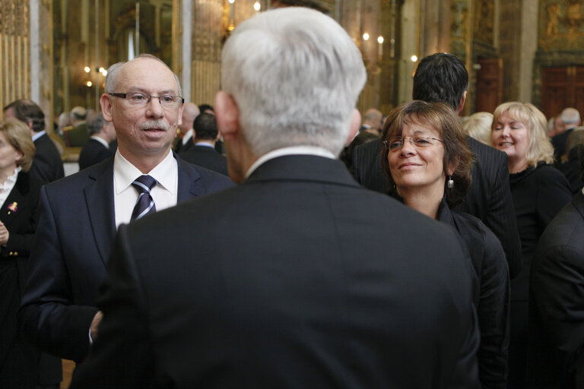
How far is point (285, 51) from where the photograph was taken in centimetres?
117

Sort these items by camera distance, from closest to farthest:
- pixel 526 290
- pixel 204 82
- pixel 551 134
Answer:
1. pixel 526 290
2. pixel 204 82
3. pixel 551 134

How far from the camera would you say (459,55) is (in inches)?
715

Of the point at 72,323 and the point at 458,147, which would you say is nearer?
the point at 72,323

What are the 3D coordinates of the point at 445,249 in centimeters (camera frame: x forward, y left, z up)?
(123, -28, -10)

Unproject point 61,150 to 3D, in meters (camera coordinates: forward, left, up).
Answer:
(8.30, 2.88, 0.55)

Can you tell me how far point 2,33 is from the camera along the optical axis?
7.65 m

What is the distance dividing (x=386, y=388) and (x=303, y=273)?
10.6 inches

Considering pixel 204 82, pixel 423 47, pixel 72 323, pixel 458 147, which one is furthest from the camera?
pixel 423 47

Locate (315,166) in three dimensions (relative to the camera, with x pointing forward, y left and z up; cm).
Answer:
(122, -4, 5)

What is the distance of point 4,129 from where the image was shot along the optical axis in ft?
13.3

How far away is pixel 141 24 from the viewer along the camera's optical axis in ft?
30.8

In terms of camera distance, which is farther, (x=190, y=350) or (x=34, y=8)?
(x=34, y=8)

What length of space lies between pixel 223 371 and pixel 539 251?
1.67 metres

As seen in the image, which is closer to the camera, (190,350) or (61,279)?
(190,350)

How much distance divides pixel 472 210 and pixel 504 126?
4.46ft

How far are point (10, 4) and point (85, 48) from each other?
1037 mm

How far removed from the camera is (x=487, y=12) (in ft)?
65.8

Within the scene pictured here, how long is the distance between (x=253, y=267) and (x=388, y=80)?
53.4 feet

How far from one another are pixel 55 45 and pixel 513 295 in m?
6.74

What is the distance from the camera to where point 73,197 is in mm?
2195

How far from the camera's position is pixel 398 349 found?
117cm

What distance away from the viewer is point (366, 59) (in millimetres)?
13828
